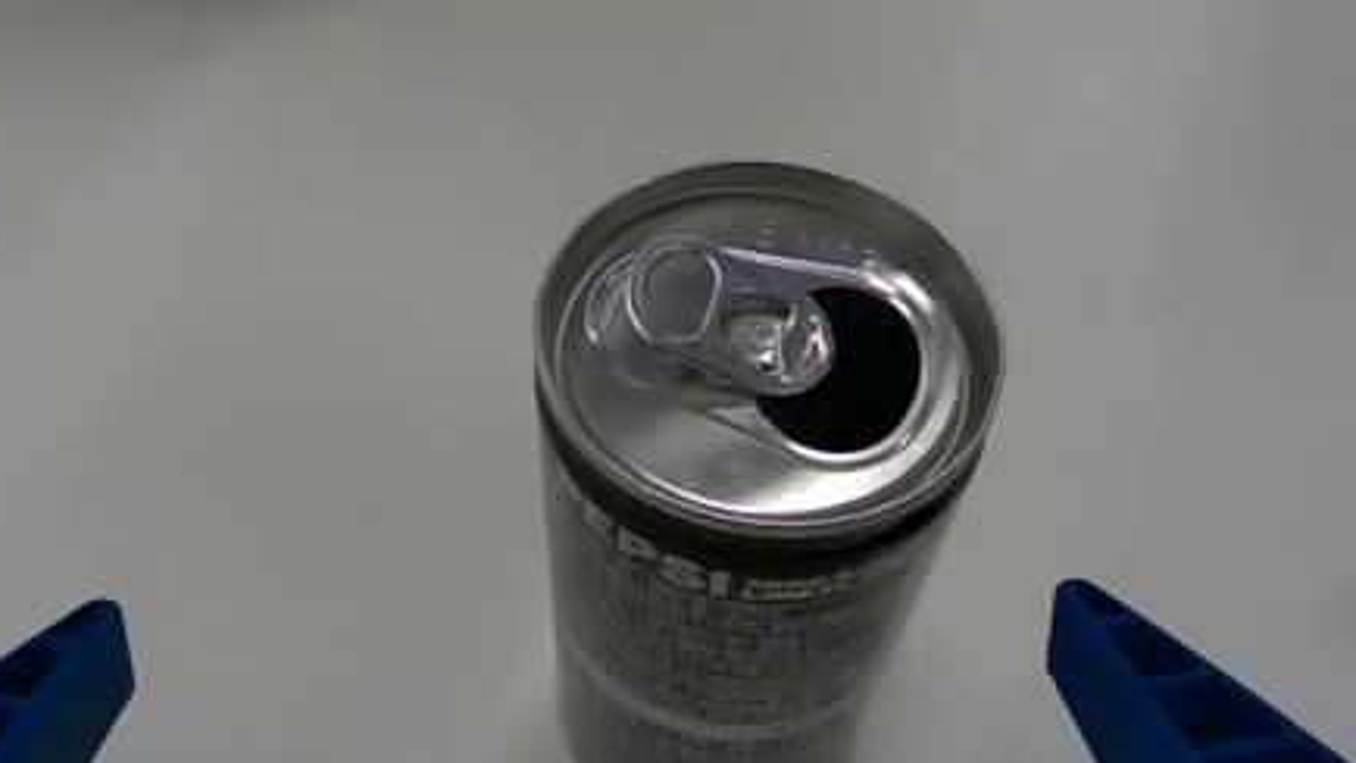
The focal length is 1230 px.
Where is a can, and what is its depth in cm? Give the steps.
Pixel: (754, 439)
Opposite edges: (548, 500), (957, 500)
Span in pixels = 957 − 548 = 409 px
True span ≈ 4.6 cm
Distance from the camera = focal length × true span ÷ span in pixels = 1230 × 4.6 ÷ 409 = 13.8 cm
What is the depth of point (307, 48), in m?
0.331
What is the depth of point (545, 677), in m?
0.217
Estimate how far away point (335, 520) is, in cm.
23.8
